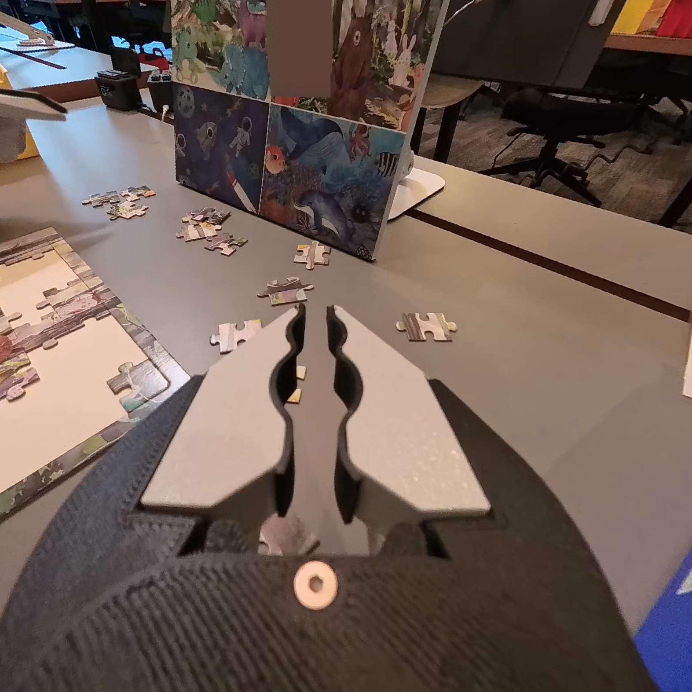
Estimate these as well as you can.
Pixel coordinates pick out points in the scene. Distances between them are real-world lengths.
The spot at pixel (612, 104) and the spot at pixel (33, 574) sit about 226.0 cm from each other.
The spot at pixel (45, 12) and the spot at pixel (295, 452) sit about 503.8 cm from each other.
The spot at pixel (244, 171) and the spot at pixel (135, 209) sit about 13.9 cm from each other.
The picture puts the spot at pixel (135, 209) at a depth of 39.7 cm.
